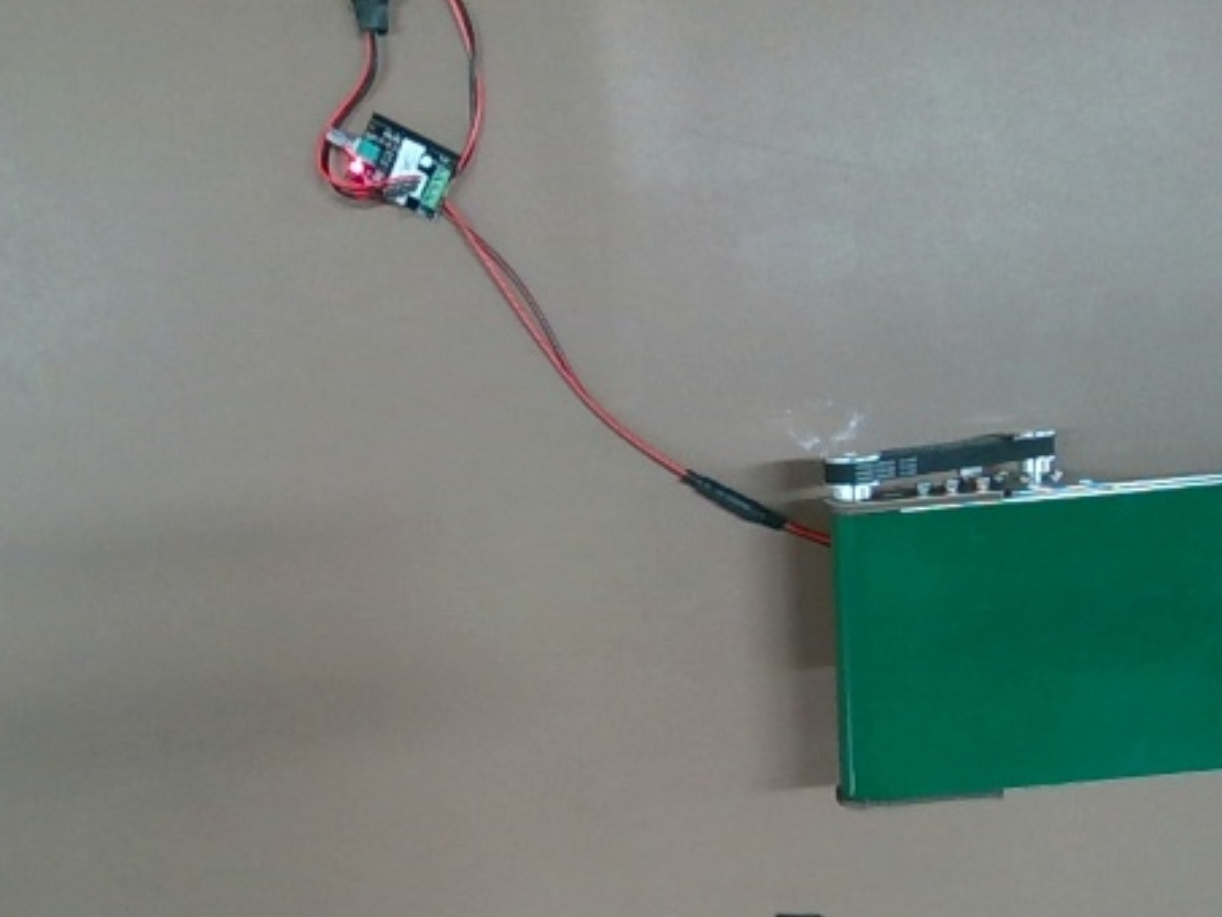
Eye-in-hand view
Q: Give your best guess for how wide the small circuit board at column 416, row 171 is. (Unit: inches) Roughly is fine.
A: 2
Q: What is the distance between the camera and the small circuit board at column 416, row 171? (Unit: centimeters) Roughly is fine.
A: 52
